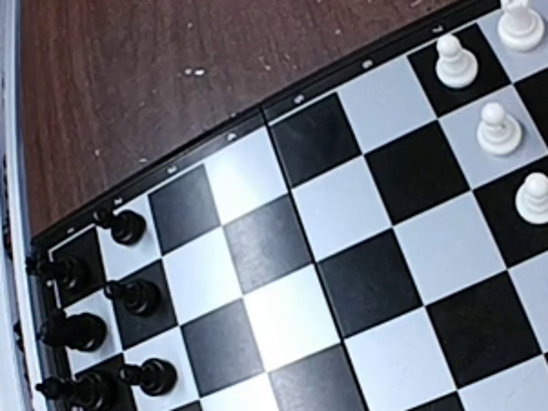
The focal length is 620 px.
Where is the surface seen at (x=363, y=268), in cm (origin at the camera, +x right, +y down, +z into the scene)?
(3.2, 2.3, 22.1)

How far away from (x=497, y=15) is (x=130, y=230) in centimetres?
17.9

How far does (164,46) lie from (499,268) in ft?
0.69

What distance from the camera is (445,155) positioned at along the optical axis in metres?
0.22

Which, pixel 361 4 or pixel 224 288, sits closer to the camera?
pixel 224 288

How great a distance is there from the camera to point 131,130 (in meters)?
0.31

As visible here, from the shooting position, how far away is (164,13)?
32.8 cm

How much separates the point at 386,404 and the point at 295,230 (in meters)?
0.07

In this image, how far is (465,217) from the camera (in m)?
0.21

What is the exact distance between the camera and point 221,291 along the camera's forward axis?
24.4 cm

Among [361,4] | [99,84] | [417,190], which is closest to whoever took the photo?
[417,190]

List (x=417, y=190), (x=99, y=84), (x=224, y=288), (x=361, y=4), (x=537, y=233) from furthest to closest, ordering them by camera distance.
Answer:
(x=99, y=84), (x=361, y=4), (x=224, y=288), (x=417, y=190), (x=537, y=233)

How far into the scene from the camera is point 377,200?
8.90 inches

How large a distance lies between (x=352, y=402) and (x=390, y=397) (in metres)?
0.01

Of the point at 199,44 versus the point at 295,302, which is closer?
the point at 295,302

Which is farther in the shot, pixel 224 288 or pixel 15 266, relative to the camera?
pixel 15 266

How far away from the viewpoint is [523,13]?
208 millimetres

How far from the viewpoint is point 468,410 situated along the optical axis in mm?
191

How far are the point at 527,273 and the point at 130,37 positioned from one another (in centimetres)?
24.7

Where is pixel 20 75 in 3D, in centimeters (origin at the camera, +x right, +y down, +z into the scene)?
(-16.4, -8.5, 37.3)

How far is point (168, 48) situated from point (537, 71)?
0.19 m

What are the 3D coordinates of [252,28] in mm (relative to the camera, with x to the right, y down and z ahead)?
(-12, -87, 297)

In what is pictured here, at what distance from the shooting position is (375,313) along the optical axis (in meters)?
0.21
